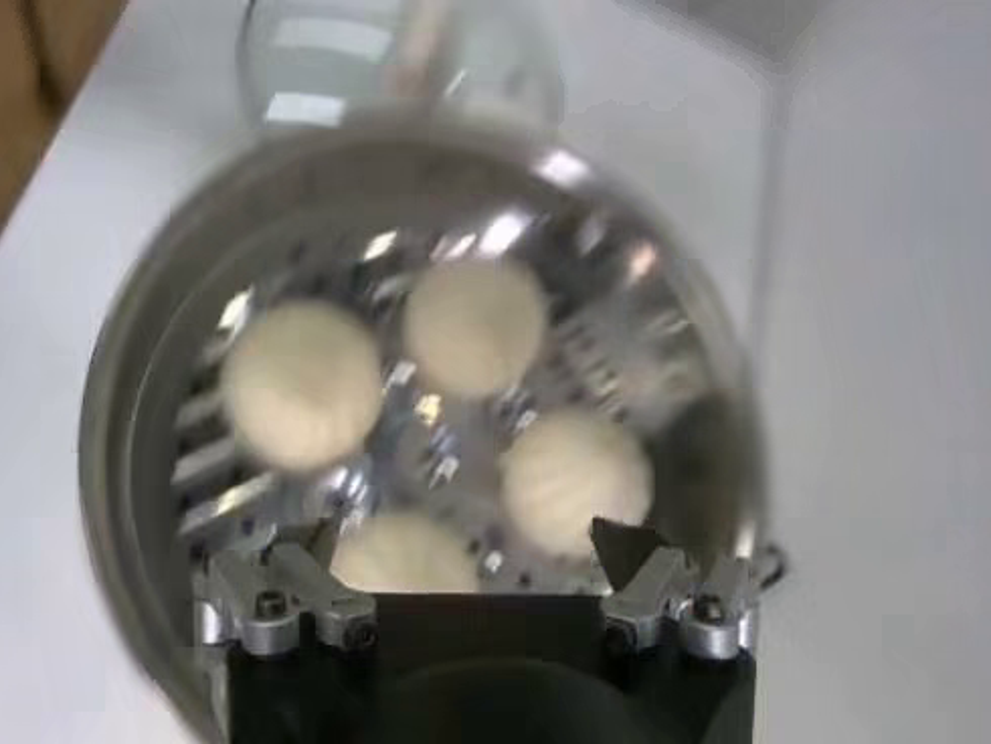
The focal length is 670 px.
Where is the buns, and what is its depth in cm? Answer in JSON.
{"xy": [470, 326], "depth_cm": 33.2}
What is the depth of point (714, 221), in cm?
64.2
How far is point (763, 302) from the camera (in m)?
0.627
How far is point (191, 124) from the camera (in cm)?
51.5
